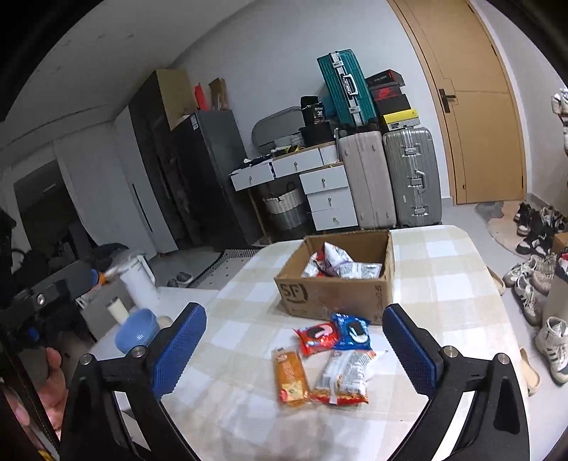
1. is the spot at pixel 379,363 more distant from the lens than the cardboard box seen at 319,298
No
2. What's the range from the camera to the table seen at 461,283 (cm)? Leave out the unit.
36.1
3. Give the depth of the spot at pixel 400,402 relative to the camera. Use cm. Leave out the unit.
21.6
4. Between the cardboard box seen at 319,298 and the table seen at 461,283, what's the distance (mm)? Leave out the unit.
314
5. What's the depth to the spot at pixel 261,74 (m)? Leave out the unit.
1.842
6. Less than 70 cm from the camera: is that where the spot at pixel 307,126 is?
No
